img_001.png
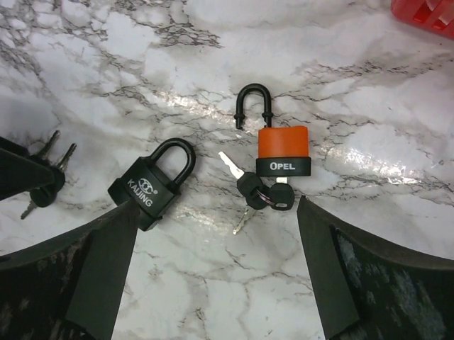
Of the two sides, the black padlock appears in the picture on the left.
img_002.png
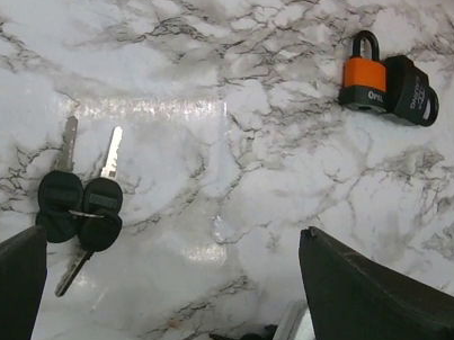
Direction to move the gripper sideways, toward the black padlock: right.
